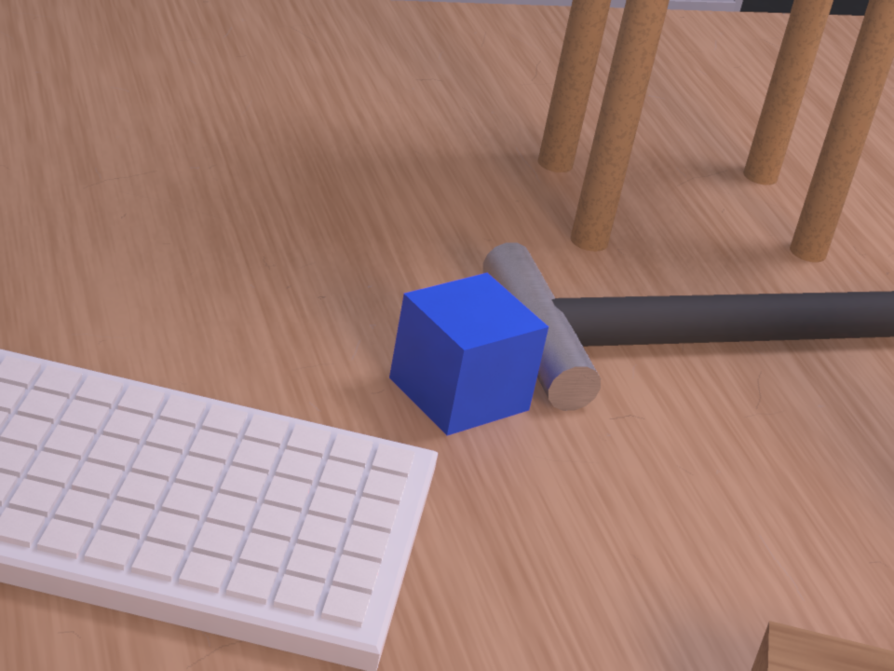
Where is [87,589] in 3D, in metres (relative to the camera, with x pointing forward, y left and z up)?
(0.645, 0.139, -0.098)

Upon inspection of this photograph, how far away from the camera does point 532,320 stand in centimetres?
77.8

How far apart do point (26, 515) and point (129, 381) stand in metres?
0.103

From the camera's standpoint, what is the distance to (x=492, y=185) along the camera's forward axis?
0.981 metres

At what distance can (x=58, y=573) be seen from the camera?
0.644 meters

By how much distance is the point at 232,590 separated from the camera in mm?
646

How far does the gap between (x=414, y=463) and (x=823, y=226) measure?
33.9 cm

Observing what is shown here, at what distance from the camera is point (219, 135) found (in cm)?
97.8

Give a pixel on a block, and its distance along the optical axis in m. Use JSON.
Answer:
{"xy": [467, 352], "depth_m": 0.751}

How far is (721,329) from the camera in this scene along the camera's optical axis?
2.831ft

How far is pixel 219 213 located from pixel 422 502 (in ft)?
0.857

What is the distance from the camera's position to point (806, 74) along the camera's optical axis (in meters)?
0.998

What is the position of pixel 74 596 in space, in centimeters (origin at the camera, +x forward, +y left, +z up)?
(64.8, 14.4, -10.1)

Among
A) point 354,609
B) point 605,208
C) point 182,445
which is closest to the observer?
point 354,609

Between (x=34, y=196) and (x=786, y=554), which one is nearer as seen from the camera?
(x=786, y=554)

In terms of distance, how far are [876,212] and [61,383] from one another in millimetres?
534

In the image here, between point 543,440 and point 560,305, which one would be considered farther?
point 560,305

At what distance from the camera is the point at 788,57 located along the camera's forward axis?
993 mm
